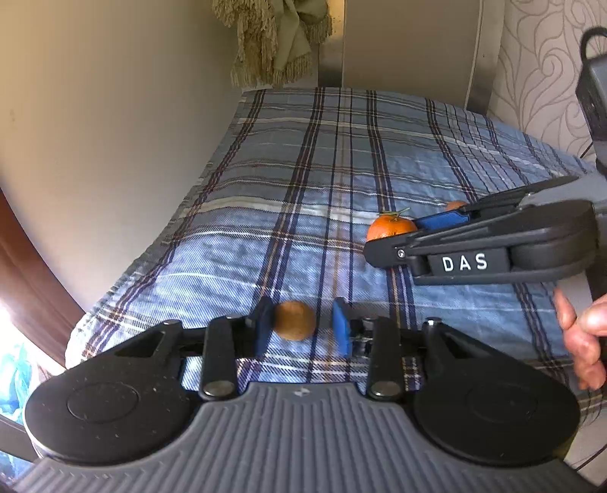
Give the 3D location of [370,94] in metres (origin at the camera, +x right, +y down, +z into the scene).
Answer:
(0.113, -0.242, 0.424)

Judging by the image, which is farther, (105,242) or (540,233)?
(105,242)

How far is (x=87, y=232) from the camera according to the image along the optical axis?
252mm

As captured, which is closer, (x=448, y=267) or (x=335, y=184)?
(x=448, y=267)

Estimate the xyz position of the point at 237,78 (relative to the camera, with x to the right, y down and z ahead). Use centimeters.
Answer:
(-12.0, -29.3, 45.0)

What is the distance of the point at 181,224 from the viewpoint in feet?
0.834

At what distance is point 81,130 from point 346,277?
299 millimetres

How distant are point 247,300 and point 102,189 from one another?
0.779 ft

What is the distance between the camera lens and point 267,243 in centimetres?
21.4

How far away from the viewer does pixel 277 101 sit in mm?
433

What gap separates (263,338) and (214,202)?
186 mm

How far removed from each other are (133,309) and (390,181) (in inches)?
10.36

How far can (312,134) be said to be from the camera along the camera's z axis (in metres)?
0.366

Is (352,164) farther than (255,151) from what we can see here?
No

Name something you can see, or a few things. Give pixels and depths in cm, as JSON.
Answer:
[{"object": "wall", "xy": [95, 151], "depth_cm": 24.1}, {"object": "small brown fruit", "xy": [294, 321], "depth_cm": 14.3}, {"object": "plaid blanket", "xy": [303, 189], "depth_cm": 27.3}]

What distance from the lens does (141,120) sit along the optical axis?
297 millimetres

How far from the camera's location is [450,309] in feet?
0.539

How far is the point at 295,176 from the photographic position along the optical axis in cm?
29.0
